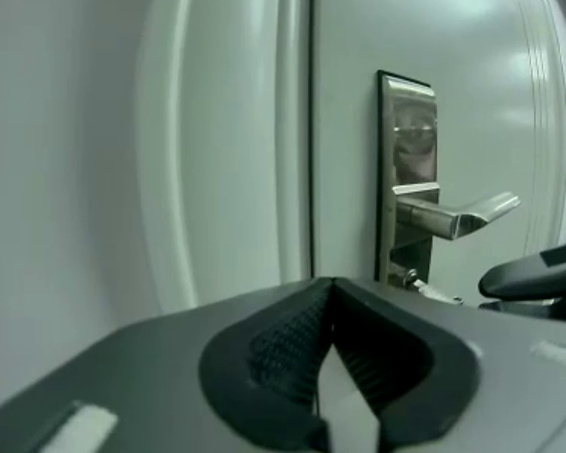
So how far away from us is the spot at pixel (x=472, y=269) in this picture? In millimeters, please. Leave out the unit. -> 271
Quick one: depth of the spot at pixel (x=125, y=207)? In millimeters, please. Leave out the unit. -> 116
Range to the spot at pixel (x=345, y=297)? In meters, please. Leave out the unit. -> 0.10
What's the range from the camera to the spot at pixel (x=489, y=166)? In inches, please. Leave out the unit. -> 9
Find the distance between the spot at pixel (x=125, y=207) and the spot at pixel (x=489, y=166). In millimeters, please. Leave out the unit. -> 390
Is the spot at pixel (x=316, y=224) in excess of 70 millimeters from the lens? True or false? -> True.
